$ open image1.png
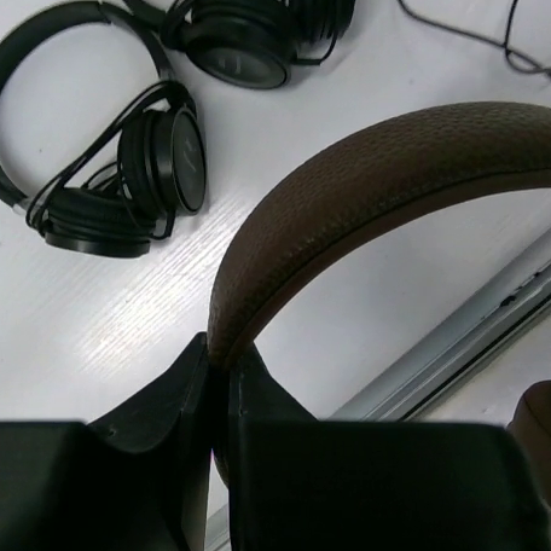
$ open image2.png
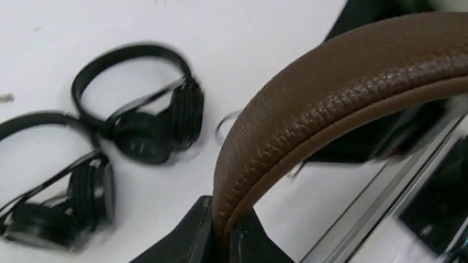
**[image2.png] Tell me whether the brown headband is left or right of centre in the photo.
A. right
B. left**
A

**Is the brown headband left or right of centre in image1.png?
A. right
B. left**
A

